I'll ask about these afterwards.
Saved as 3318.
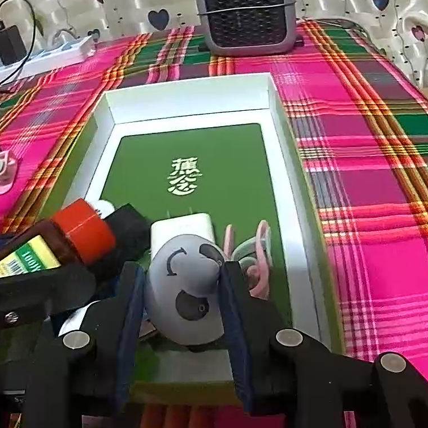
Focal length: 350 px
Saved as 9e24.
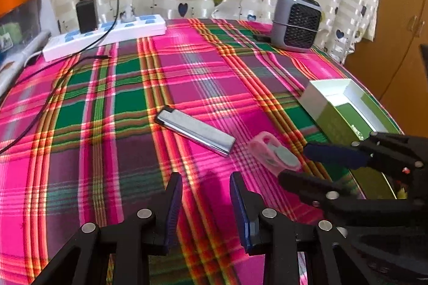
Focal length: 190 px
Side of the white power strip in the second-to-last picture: left.
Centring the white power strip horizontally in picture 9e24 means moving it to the right.
